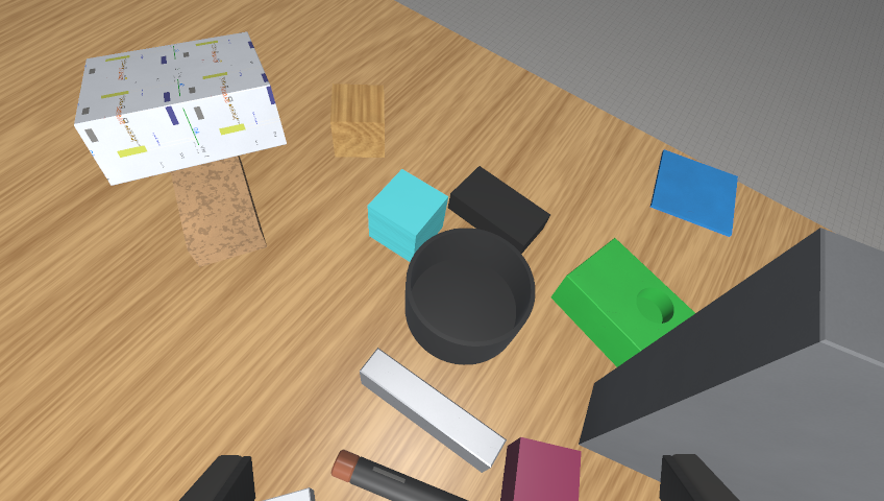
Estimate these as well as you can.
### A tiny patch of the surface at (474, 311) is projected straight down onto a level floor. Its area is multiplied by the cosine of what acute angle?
0 deg

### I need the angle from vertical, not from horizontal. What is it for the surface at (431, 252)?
1 deg

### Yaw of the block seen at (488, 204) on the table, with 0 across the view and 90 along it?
39 deg

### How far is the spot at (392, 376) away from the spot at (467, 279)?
9.5 centimetres

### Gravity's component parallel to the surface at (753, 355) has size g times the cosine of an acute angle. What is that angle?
0 deg

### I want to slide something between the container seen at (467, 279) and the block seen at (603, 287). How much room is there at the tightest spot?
2.4 centimetres

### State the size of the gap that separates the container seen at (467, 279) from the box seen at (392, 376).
2.3 centimetres

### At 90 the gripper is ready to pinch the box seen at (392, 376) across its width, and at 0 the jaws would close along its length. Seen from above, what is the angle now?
34 deg

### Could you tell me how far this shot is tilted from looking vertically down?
30 deg

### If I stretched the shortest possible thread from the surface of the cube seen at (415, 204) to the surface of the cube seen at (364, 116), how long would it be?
4.5 centimetres

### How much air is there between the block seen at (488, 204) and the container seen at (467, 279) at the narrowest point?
1.9 centimetres

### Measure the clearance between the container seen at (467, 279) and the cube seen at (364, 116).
10.3 centimetres

